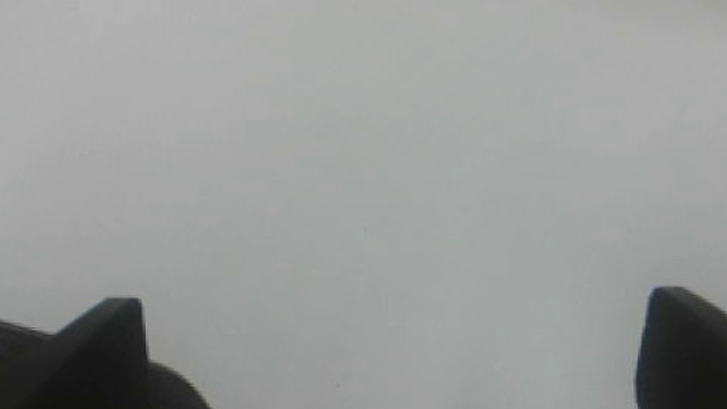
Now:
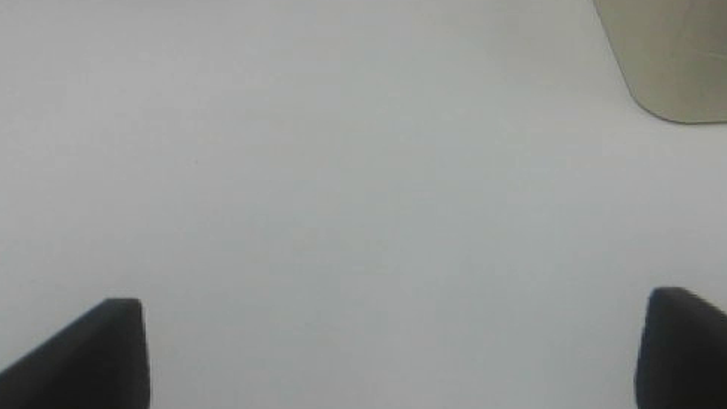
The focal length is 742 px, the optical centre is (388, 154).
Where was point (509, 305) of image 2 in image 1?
[580, 237]
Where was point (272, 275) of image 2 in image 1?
[334, 175]
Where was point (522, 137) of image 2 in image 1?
[620, 53]
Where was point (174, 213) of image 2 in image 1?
[239, 97]
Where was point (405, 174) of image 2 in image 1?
[484, 82]
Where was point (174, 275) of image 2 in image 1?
[234, 163]
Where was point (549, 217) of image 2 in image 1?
[637, 146]
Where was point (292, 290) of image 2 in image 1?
[352, 193]
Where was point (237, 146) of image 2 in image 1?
[308, 32]
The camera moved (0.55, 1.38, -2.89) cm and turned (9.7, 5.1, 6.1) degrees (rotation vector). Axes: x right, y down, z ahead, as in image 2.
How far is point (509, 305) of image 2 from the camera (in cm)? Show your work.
Same point in image 1: (580, 237)
Lens distortion: small
Corrected for the turn = (580, 237) rotated by (-9.7, -5.1, -6.1) degrees = (530, 347)
Disparity in y = 347 - 305 = 42 px
Pixels from centre = 347 - 154 = 193 px
Depth = (focal length × move down - pixels from centre × move ahead) / disparity = (742 × 1.38 - 193 × (-2.89)) / 42 = (1023.96 - (-557.77)) / 42 = 1581.73 / 42 = 37.7 cm
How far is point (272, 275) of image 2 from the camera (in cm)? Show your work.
Same point in image 1: (334, 175)
Lens distortion: small
Corrected for the turn = (334, 175) rotated by (-9.7, -5.1, -6.1) degrees = (275, 313)
Disparity in y = 313 - 275 = 38 px
Pixels from centre = 313 - 154 = 159 px
Depth = (focal length × move down - pixels from centre × move ahead) / disparity = (742 × 1.38 - 159 × (-2.89)) / 38 = (1023.96 - (-459.51)) / 38 = 1483.47 / 38 = 39.0 cm
